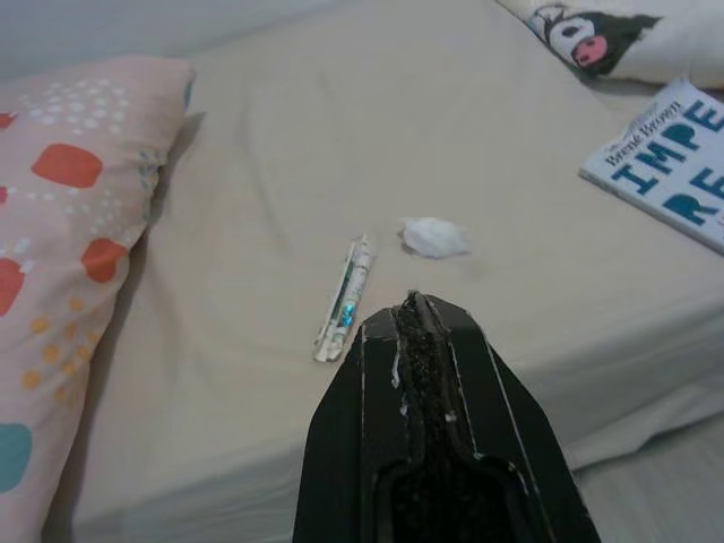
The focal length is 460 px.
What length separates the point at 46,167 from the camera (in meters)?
0.316

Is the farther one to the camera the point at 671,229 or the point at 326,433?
the point at 671,229

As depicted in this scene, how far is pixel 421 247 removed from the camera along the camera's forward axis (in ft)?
1.030

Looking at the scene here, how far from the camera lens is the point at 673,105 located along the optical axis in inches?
13.10

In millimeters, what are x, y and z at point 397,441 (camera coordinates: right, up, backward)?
(3, -23, -63)

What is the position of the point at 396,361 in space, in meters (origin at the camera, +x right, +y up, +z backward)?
(0.003, -0.014, -0.075)

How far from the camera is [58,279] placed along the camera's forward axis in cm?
28.8

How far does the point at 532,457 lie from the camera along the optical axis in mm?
61

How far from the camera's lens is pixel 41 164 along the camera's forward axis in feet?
1.034

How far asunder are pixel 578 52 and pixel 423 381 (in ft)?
1.469

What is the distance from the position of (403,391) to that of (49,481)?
269mm

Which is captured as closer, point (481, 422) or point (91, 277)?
point (481, 422)

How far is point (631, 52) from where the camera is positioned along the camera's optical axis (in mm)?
375

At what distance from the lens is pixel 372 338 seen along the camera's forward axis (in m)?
0.082

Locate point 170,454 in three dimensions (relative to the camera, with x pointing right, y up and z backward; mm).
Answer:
(-119, -104, -260)

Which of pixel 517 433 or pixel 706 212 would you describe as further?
pixel 706 212

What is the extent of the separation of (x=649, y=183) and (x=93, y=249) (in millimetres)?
386

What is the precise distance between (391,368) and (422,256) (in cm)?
24.4

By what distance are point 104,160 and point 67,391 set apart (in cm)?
18.8

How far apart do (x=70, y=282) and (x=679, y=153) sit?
414mm

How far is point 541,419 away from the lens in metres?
0.067
